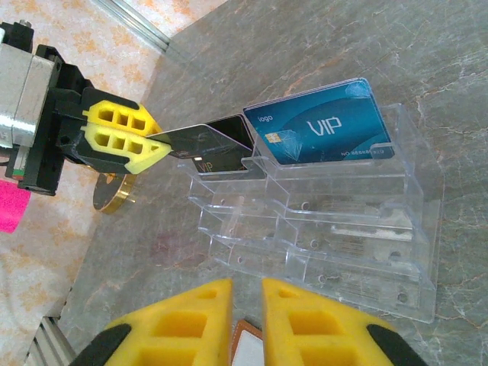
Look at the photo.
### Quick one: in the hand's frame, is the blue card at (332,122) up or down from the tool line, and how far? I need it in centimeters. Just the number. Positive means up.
2.7

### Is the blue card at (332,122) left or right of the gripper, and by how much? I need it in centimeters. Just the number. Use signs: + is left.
-5.0

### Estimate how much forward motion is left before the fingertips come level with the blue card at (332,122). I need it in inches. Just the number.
4.1

